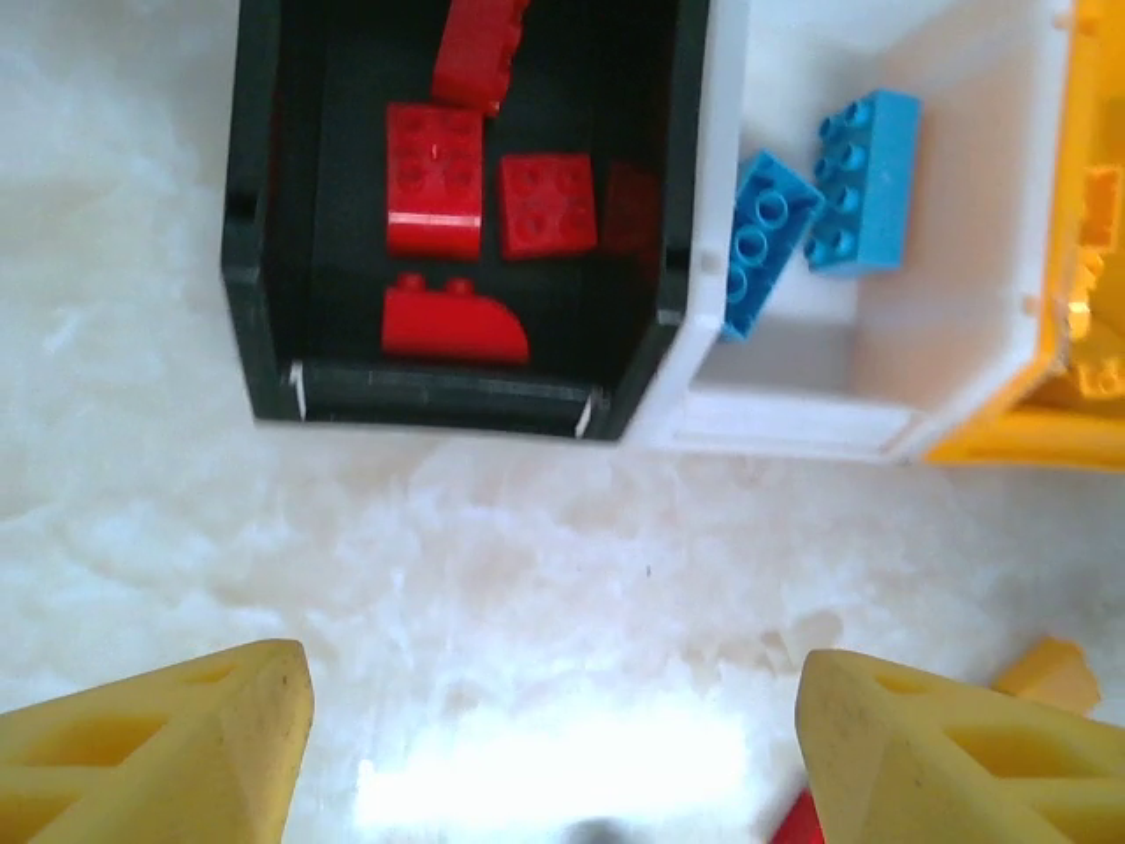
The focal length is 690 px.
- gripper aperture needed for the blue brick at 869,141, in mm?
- ~35 millimetres
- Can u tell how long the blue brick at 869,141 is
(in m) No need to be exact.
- ~0.07 metres
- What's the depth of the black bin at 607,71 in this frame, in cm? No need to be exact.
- ~25 centimetres
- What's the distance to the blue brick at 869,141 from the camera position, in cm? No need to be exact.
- ~25 centimetres
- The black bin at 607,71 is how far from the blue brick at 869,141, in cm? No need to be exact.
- ~10 centimetres
